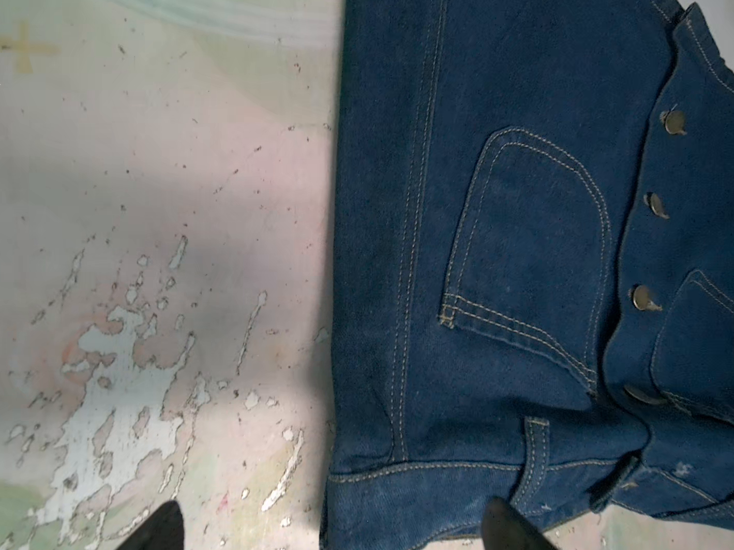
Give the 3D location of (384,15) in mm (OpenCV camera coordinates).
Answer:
(8, -132, 199)

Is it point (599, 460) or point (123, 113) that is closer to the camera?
point (123, 113)

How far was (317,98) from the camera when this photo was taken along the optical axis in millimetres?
195

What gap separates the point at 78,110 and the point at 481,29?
21.8 centimetres

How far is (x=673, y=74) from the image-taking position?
30.1cm

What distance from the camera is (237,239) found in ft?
0.561

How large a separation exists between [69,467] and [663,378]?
0.362 m

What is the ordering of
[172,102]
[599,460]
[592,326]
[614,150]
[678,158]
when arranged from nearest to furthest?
[172,102], [599,460], [592,326], [614,150], [678,158]

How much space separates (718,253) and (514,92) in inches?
8.78

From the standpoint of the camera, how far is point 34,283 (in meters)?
0.136

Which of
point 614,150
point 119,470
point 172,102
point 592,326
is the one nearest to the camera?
point 119,470

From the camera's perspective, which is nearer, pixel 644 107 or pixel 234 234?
pixel 234 234

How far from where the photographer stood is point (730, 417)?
0.887 ft

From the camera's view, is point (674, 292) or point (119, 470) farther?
point (674, 292)

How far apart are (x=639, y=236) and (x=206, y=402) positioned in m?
0.299

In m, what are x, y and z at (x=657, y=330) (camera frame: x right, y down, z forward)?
(0.202, 0.038, 0.263)

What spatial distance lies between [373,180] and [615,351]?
19.3cm

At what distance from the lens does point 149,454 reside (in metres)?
0.146

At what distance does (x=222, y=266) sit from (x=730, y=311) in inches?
15.32

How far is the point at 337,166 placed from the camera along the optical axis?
18.9 cm

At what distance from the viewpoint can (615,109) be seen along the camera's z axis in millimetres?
268

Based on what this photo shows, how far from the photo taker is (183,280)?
15.9cm

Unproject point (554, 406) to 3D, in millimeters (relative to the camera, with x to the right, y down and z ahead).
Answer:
(105, 70, 205)
